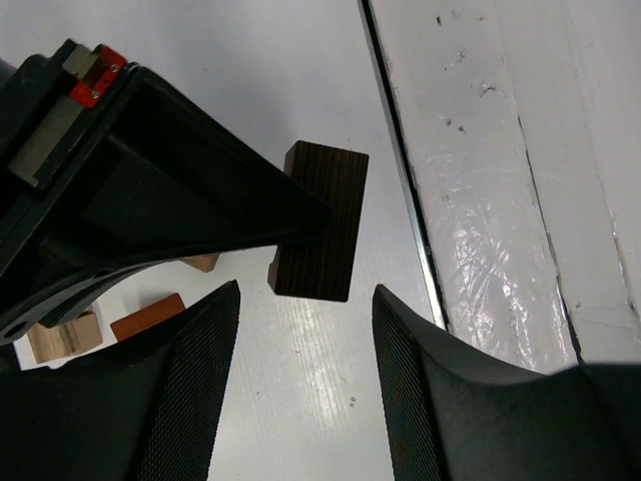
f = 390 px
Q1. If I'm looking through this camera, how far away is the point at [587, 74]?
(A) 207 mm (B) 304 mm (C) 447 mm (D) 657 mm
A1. B

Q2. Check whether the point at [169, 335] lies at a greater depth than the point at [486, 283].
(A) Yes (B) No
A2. B

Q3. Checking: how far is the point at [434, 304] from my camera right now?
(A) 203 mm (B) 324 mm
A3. B

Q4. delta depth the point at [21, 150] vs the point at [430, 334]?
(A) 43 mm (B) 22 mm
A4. B

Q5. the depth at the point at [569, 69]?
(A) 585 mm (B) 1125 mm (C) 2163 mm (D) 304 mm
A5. D

